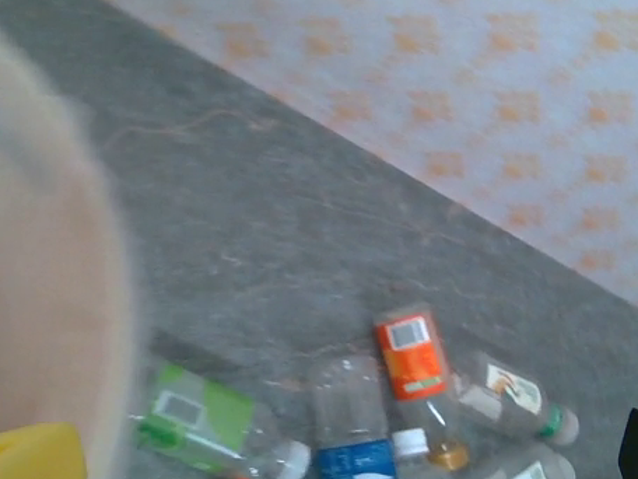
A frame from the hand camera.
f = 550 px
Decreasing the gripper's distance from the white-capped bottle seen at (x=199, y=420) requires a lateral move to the left.
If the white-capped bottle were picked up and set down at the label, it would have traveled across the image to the right.
